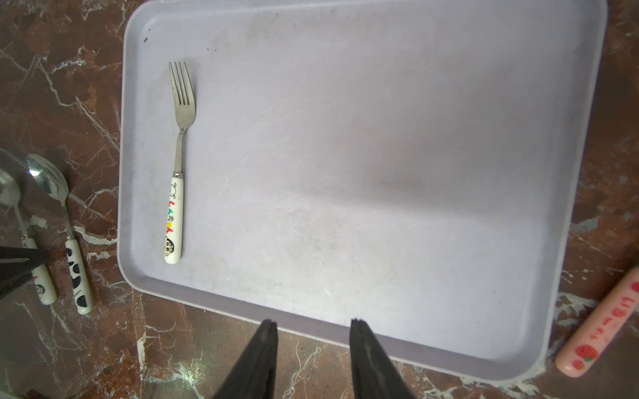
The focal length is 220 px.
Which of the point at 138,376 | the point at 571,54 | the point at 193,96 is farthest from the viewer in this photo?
the point at 138,376

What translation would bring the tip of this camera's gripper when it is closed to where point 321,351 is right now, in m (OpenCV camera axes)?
(0.007, 0.079, 0.111)

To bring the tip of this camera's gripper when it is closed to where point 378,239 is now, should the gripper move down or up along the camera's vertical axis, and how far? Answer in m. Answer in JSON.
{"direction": "up", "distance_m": 0.020}

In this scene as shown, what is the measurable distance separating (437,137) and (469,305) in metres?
0.125

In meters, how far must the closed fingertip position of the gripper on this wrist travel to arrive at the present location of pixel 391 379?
0.039

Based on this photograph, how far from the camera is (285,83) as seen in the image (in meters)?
0.200

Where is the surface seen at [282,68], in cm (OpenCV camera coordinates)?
(-2.8, -11.0, 20.0)

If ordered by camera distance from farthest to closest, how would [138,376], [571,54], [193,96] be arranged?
1. [138,376]
2. [193,96]
3. [571,54]

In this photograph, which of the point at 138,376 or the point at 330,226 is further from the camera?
the point at 138,376

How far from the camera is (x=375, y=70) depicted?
182mm

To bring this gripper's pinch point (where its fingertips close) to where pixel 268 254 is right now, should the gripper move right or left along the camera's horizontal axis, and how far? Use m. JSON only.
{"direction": "left", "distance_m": 0.044}

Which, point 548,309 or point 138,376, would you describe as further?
point 138,376

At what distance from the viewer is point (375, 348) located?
0.075 metres

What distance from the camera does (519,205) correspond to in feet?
0.535

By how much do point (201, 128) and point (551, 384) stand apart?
35.3 centimetres

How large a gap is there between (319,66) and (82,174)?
0.304 metres

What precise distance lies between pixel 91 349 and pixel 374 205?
1.229 ft

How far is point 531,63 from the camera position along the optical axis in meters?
0.158

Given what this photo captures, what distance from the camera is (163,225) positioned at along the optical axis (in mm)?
240

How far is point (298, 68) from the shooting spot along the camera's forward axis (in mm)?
197

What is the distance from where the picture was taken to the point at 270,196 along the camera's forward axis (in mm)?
208

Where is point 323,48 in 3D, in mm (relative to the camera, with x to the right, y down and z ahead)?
(8, -121, 191)

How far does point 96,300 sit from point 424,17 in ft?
1.429

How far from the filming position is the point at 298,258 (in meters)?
0.204

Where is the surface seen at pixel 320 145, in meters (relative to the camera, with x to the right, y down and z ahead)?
(0.006, -0.045, 0.195)

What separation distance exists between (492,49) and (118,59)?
1.179ft

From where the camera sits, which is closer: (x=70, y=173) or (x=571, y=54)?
(x=571, y=54)
